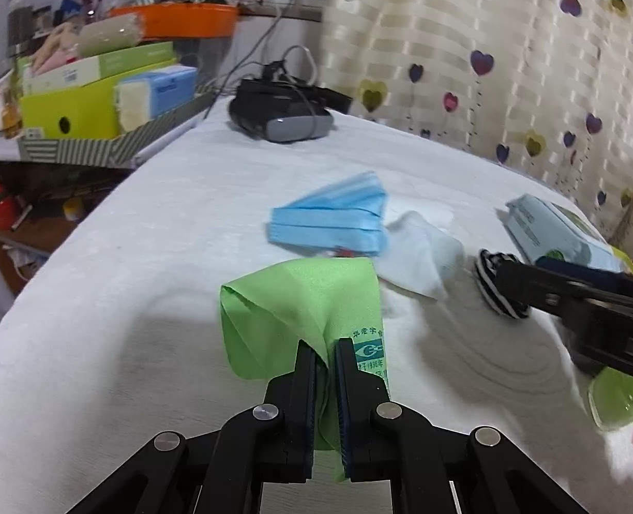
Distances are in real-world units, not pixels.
Query: Kindly provide the distance between point (283, 236) and point (294, 331). Answer in a sentence.
Result: The distance is about 10.9 centimetres.
Query: How much distance lies between point (467, 178) and point (173, 353), point to point? Answer in a sentence.
Result: My estimate is 45.4 centimetres.
Query: depth of point (294, 331)
Tell me briefly.
Result: 12.6 centimetres.
